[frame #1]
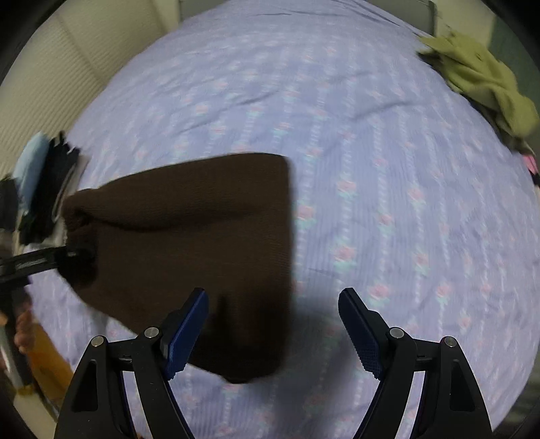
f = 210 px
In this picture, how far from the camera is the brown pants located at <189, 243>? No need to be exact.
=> 18 centimetres
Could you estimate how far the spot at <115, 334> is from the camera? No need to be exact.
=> 22 centimetres
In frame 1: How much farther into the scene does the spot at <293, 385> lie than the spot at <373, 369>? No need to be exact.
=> 12 centimetres
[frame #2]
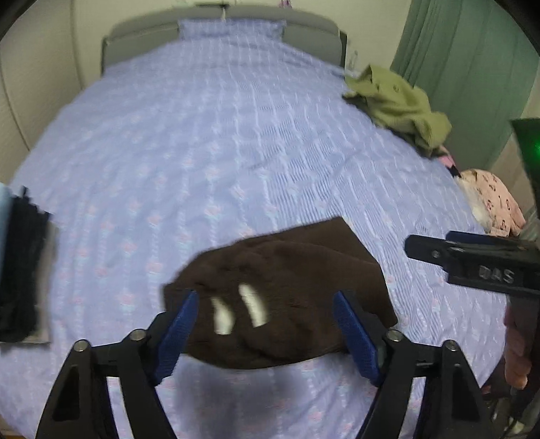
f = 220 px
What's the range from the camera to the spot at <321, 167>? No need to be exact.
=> 48 centimetres
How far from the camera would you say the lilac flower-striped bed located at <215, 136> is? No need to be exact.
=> 48 centimetres
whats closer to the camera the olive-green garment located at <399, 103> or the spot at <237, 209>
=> the spot at <237, 209>
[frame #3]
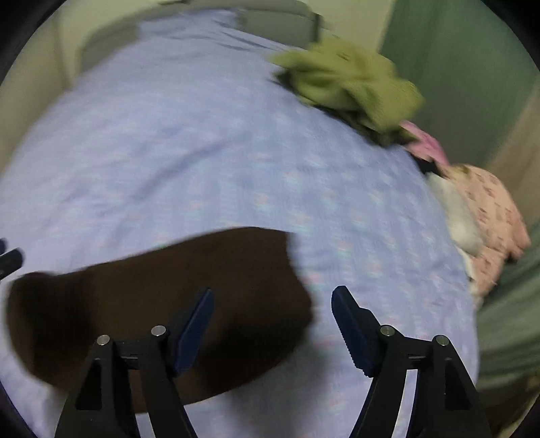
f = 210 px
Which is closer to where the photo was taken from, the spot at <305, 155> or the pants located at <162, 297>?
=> the pants located at <162, 297>
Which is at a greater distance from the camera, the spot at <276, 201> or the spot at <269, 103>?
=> the spot at <269, 103>
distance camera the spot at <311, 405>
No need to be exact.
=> 19 centimetres
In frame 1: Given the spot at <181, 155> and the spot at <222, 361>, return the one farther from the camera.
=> the spot at <181, 155>
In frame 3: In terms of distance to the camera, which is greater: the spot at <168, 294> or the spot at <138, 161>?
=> the spot at <138, 161>
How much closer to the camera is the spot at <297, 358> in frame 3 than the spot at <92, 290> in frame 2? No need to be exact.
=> 3 centimetres
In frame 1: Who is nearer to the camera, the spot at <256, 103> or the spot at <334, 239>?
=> the spot at <334, 239>
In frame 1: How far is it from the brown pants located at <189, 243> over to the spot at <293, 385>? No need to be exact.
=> 19 centimetres
